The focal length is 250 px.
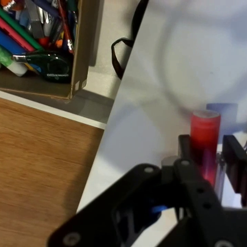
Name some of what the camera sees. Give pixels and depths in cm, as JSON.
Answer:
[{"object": "red-pink marker", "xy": [205, 124], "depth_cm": 14.9}]

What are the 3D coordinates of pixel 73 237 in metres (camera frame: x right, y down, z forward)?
(-0.016, 0.037, 0.084)

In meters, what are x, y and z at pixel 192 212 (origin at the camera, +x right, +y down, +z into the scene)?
(0.023, 0.030, 0.083)

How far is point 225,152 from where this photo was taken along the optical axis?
0.16 metres

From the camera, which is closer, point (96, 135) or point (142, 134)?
point (142, 134)

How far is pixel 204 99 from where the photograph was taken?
7.02 inches

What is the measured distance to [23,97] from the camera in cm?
46.9

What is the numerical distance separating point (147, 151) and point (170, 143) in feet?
0.06

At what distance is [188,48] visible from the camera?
167 mm

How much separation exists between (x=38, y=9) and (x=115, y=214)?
37.9 cm

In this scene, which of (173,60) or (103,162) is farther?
(103,162)

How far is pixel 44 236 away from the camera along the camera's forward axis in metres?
1.20

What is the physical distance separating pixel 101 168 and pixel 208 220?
13.3cm

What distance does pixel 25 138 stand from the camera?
40.97 inches

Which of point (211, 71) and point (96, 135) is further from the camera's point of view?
point (96, 135)

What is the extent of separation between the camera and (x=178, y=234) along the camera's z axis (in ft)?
0.27

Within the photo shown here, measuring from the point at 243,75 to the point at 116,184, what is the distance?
12.3cm

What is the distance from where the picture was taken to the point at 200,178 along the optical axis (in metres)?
0.11
